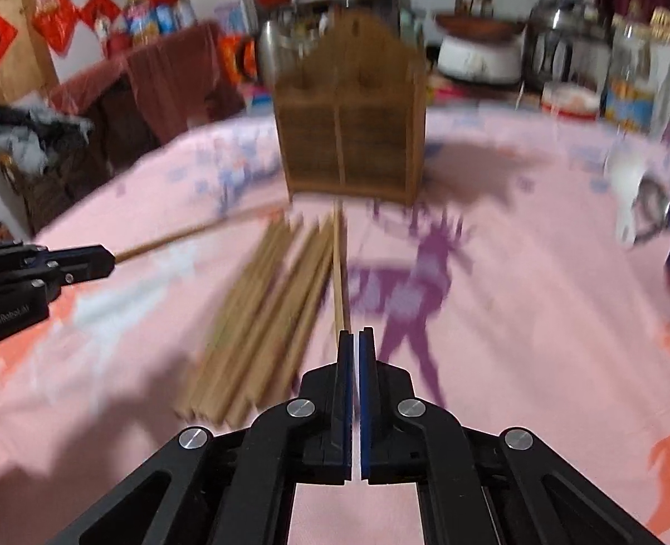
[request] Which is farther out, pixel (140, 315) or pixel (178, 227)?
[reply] pixel (178, 227)
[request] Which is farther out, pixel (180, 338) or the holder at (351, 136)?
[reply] holder at (351, 136)
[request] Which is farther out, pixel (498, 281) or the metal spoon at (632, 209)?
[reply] metal spoon at (632, 209)
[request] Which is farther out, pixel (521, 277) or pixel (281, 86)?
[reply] pixel (281, 86)
